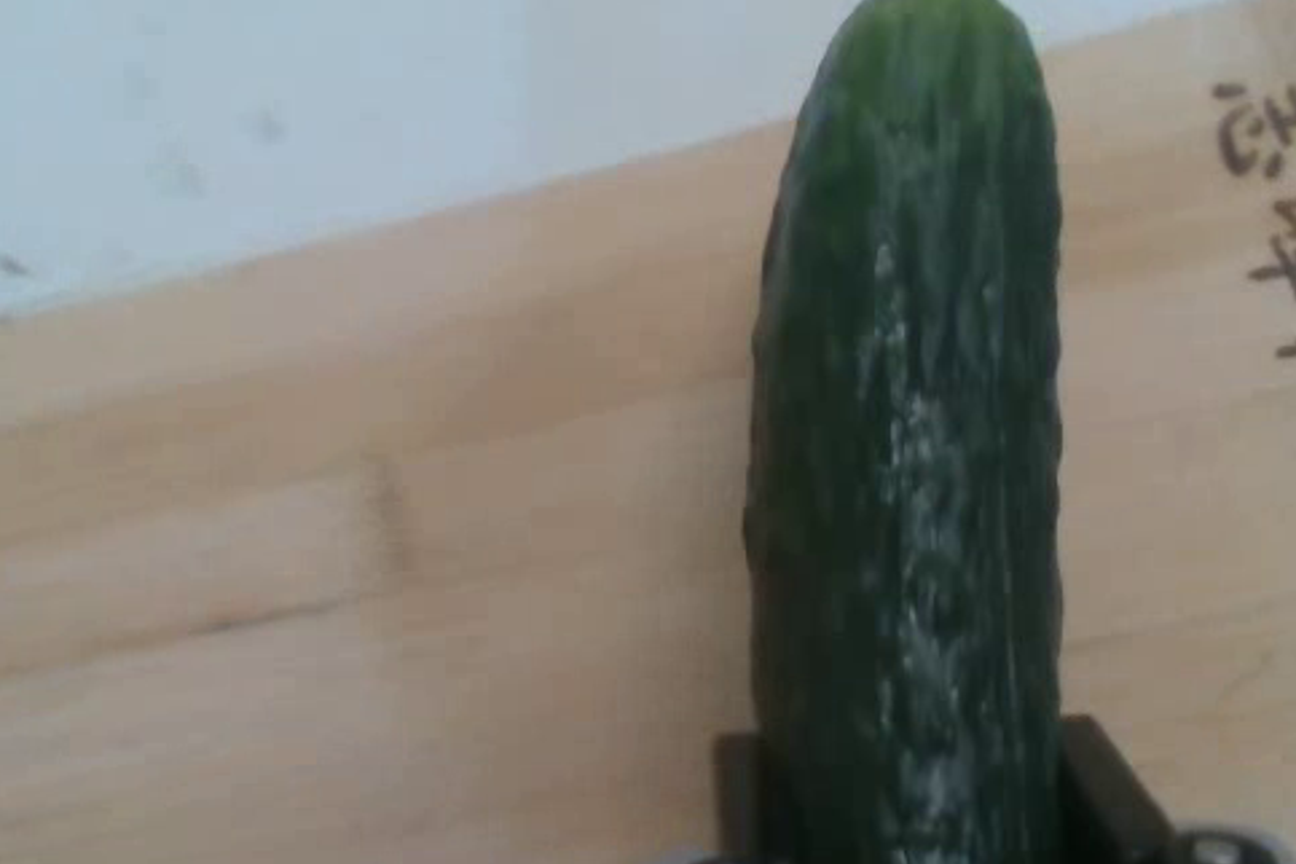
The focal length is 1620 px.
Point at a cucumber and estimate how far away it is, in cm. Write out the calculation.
Position in the image: (900, 521)
Opposite edges: (743, 520), (1055, 509)
Size in the image = √((1055 − 743)² + (520 − 509)²) = 312 px
True size ≈ 3.5 cm
Distance from the camera = focal length × true size ÷ size in the image = 1620 × 3.5 ÷ 312 = 18.2 cm
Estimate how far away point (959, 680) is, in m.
0.166
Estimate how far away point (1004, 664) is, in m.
0.168
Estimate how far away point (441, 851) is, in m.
0.265
